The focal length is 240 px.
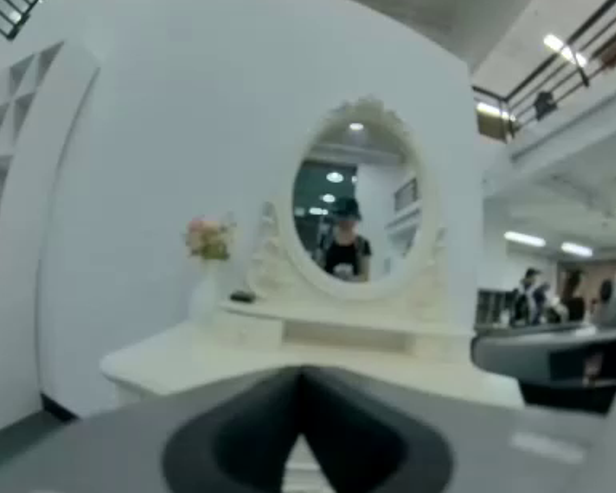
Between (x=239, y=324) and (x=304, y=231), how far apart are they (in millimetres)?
364

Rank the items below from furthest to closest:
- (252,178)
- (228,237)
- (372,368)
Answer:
1. (252,178)
2. (228,237)
3. (372,368)

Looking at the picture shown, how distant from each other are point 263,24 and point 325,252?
1072 mm

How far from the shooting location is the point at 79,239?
774 mm

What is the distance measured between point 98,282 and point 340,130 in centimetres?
109.4

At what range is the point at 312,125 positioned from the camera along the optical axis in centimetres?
77.1

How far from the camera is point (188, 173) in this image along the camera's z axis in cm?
80.2

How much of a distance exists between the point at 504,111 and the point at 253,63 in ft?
11.74

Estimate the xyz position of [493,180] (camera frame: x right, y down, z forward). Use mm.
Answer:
(2505, -891, 2772)

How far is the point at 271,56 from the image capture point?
2.778 feet

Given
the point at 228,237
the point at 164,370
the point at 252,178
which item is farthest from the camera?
the point at 252,178

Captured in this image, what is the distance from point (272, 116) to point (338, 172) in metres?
0.32

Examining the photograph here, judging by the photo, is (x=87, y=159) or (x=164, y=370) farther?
(x=87, y=159)

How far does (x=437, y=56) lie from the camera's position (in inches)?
34.06

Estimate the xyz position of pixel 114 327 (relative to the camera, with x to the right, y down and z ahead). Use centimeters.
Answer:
(-74.7, 31.6, 75.1)

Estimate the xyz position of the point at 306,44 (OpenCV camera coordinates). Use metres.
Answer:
(0.002, -0.863, 0.852)

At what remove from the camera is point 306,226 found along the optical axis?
0.78 metres

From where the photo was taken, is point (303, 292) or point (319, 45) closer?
point (303, 292)

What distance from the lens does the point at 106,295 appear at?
760 millimetres

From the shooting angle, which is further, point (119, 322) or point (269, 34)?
point (269, 34)

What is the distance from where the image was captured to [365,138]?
823 millimetres

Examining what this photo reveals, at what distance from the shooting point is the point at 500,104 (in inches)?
101.32

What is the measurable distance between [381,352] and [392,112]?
78.5 cm
